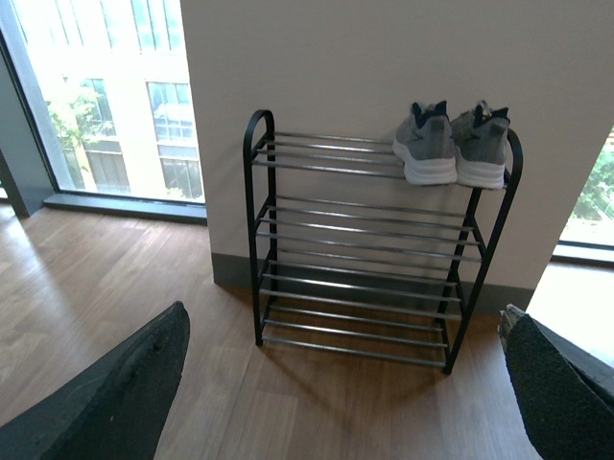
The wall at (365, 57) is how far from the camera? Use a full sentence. The depth at the wall at (365, 57) is 72 cm.
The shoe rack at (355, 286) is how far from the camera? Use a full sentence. The depth at the shoe rack at (355, 286) is 97 cm.
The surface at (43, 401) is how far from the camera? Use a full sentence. The depth at the surface at (43, 401) is 7 cm.
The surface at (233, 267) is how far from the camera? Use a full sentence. The depth at the surface at (233, 267) is 110 cm.
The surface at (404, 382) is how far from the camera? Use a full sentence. The depth at the surface at (404, 382) is 85 cm.
